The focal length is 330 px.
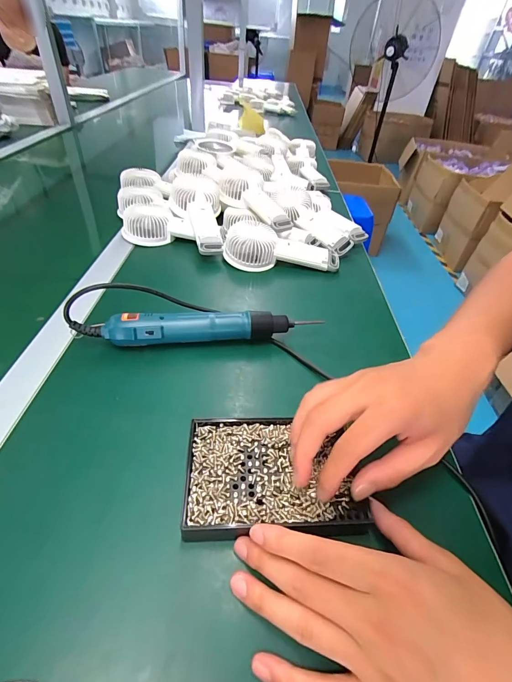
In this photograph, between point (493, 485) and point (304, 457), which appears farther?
point (493, 485)

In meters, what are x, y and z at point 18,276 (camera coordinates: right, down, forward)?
(-0.863, -0.234, 1.193)

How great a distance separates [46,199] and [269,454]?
1.232m

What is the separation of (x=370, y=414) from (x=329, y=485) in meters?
0.058

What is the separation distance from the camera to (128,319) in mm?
353

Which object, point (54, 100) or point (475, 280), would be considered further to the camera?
point (475, 280)

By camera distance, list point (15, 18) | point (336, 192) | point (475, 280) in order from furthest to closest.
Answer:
point (475, 280), point (15, 18), point (336, 192)

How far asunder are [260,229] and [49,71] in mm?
917

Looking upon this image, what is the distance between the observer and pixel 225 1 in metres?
1.752

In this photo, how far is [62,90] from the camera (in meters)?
0.984

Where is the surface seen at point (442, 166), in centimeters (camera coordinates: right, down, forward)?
(126.2, -118.2, 222.7)

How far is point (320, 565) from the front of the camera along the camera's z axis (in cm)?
19.6

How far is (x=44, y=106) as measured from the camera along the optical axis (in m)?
0.957

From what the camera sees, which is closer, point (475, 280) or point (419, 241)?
point (475, 280)

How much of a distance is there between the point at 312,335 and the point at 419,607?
0.929 feet

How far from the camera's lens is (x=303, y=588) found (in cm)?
19.8

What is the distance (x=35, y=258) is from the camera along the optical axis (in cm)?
120.4

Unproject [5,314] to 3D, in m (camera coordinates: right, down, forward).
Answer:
(-0.932, -0.097, 1.221)

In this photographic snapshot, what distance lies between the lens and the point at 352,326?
1.391 feet

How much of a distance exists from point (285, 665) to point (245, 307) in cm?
35.1

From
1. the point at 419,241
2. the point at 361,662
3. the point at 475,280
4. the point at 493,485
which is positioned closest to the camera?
the point at 361,662

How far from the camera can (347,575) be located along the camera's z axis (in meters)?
0.190

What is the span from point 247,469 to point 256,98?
1703 mm
